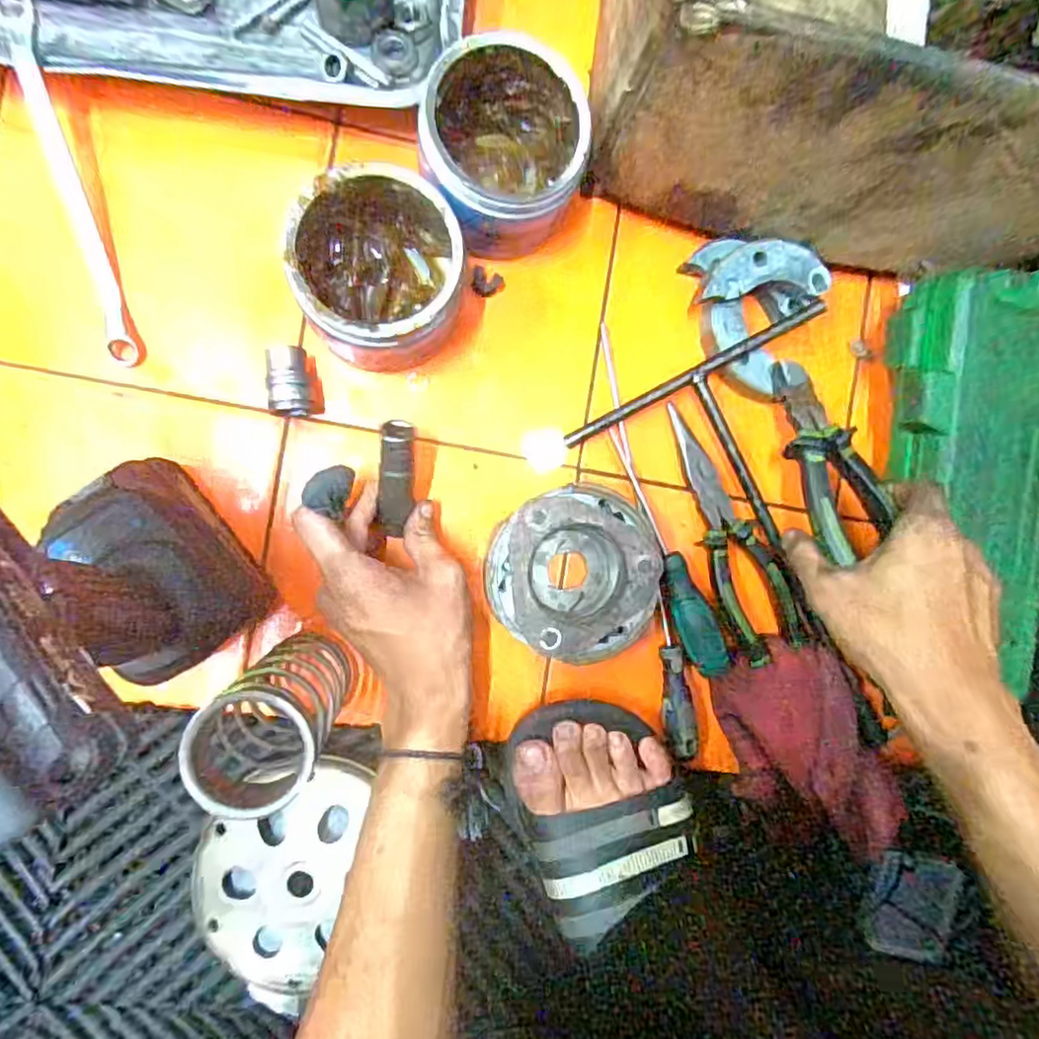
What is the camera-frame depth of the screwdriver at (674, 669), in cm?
45.5
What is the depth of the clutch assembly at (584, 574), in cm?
44.1
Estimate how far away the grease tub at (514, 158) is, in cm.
40.3
